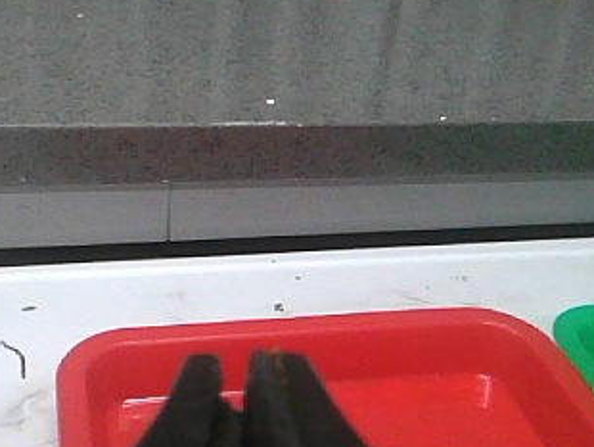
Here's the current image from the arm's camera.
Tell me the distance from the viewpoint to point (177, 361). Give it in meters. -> 0.485 meters.
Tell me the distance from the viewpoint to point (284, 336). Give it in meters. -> 0.498 meters.
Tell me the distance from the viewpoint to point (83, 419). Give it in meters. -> 0.431 meters.
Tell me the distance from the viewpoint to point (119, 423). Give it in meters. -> 0.470 meters.
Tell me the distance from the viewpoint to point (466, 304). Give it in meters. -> 0.603 meters.
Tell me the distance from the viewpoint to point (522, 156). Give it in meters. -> 0.636 meters.
